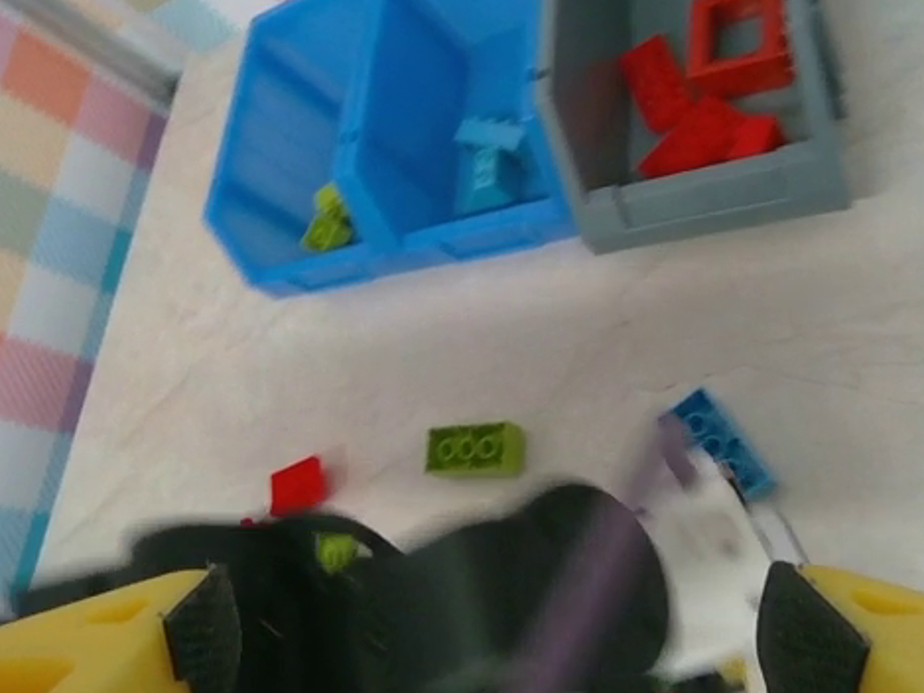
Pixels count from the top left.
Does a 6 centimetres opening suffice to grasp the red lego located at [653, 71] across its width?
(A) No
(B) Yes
(B)
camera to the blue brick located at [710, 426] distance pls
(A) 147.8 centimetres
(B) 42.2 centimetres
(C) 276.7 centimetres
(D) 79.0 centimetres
(B)
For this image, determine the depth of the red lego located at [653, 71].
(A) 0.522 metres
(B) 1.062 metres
(A)
